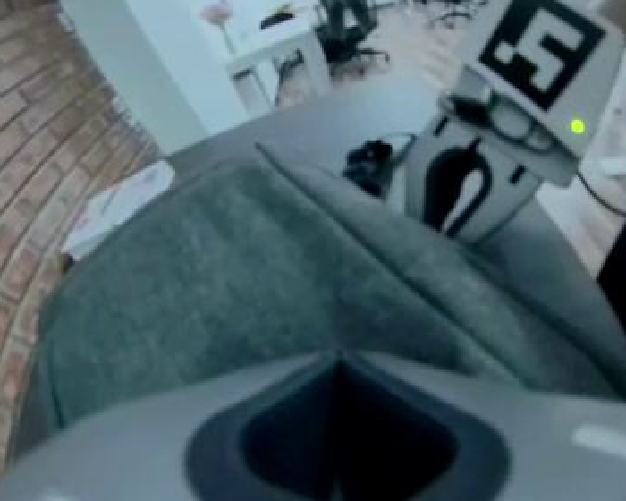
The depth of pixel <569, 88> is 3.2 inches.
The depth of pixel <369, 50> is 90.5 inches.
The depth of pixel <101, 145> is 23.6 inches.
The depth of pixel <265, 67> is 88.9 inches.
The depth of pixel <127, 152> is 27.3 inches.
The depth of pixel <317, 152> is 15.0 inches.
